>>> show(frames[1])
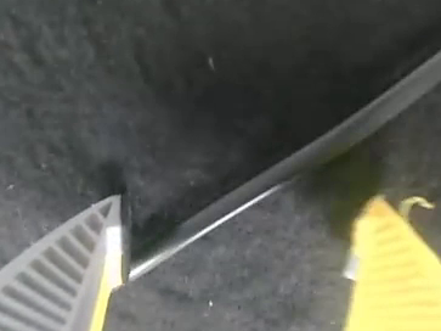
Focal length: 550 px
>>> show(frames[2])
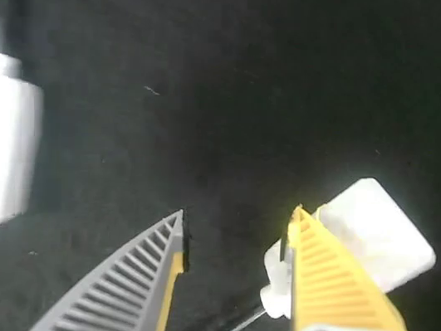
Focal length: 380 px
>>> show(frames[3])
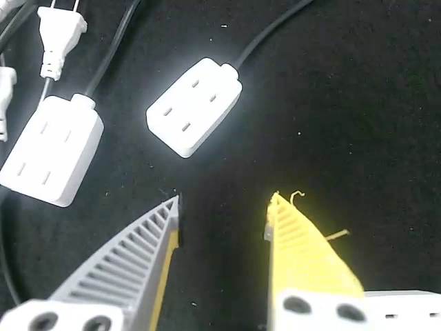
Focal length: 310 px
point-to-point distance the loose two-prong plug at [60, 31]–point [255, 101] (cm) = 11.6
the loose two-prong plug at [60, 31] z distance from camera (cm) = 17.4
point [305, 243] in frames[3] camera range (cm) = 9.8
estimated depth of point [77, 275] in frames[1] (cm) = 10.0
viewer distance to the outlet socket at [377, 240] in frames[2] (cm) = 11.3
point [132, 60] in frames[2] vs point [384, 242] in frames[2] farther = point [132, 60] in frames[2]
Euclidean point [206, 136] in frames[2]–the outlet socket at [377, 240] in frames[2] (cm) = 6.7
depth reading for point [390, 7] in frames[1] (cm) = 10.2
